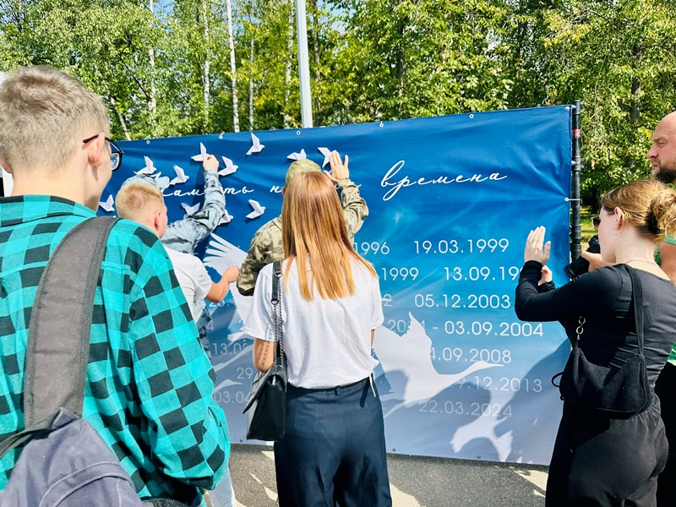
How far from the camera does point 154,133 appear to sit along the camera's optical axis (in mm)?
15383

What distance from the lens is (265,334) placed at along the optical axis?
6.02 feet

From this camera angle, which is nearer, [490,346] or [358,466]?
[358,466]

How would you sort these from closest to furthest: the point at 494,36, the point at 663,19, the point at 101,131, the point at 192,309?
the point at 101,131
the point at 192,309
the point at 663,19
the point at 494,36

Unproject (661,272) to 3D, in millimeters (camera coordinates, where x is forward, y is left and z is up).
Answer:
(1741, -1180, -69)

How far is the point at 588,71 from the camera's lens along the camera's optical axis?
1223cm

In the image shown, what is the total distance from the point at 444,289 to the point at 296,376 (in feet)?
5.18

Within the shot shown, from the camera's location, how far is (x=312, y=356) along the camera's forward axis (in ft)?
5.98

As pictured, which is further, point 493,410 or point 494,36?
point 494,36

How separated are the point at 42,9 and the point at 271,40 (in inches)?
302

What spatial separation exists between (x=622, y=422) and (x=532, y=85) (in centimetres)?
1662

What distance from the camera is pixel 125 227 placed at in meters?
0.93

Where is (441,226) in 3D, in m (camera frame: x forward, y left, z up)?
(3.12, -0.68, 0.17)

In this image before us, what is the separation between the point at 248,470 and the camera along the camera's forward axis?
332 centimetres

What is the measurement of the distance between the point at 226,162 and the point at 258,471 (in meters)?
2.20

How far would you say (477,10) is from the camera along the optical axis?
1561cm

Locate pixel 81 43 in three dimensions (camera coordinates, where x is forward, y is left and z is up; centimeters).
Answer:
(1453, 781, 640)

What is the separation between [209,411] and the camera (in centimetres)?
105

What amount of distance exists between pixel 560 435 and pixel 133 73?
1735 centimetres

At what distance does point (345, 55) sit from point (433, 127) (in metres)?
15.9

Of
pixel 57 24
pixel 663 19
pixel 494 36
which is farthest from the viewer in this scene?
pixel 494 36

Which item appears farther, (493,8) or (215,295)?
(493,8)

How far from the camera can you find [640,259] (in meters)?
1.75
